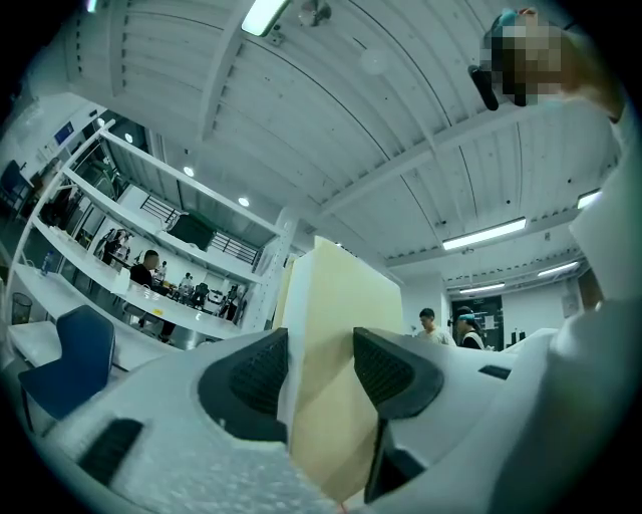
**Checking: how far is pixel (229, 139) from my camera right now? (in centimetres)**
143.1 cm

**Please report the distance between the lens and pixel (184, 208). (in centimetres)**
113.1 cm

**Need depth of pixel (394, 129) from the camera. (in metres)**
1.077 m

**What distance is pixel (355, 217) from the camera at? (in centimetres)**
233.2 cm

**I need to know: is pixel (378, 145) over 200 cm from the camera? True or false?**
false

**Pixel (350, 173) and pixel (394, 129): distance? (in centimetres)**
69.6 cm

